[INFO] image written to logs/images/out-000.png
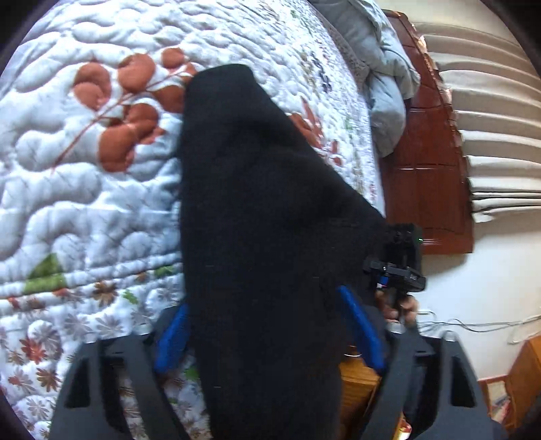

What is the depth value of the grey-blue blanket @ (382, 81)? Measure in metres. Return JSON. {"result_m": 0.571}
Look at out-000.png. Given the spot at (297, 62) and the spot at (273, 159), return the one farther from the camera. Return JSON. {"result": "spot at (297, 62)"}
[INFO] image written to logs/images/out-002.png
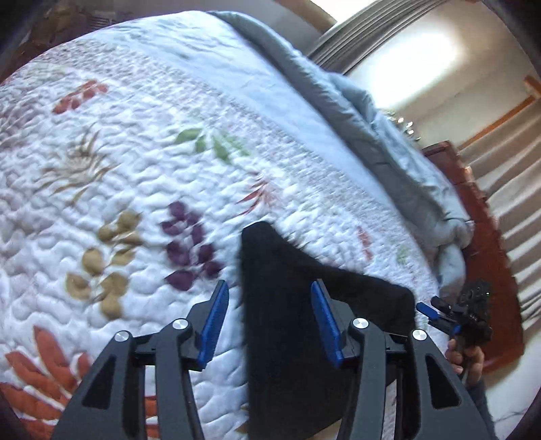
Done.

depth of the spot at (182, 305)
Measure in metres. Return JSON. {"result_m": 0.178}
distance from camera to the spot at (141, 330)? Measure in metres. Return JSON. {"result_m": 0.142}
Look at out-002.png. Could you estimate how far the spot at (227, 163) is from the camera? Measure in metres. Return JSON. {"result_m": 0.310}
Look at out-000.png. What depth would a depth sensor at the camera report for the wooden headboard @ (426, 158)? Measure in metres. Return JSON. {"result_m": 0.789}
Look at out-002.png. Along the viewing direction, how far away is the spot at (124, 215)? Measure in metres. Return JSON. {"result_m": 0.175}
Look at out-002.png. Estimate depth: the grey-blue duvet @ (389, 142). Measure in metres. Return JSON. {"result_m": 0.803}
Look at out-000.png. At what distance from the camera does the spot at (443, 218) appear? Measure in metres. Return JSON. {"result_m": 0.773}
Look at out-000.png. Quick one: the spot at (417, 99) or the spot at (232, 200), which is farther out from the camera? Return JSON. {"result": "spot at (417, 99)"}
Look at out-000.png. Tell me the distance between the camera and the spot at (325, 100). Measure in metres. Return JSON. {"result_m": 0.249}
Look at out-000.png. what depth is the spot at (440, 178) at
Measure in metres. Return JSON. {"result_m": 0.763}
